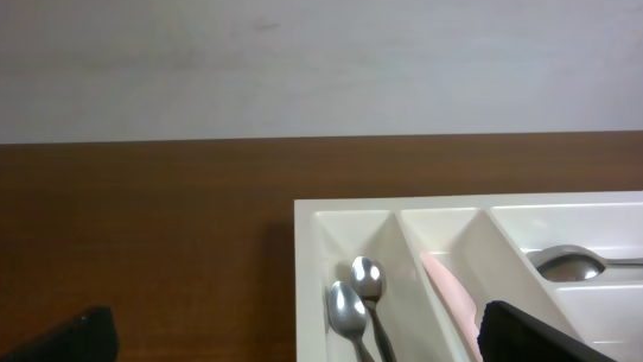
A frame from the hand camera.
In this image, the plain off-white wall located at (x=278, y=56) is behind the spot at (x=303, y=343) by roughly 33.7 cm.
From where the picture was taken, the spot at (x=549, y=228) is about 37.4 cm away.
Measured from the camera, the spot at (x=612, y=94) is 62.2 cm away.
The camera sees the spot at (x=189, y=191) at a depth of 47.5 cm.
Seen from the camera, the spot at (x=291, y=31) lies at a depth of 55.2 cm.
The distance between the lens and the spot at (x=316, y=154) is 56.7 cm.
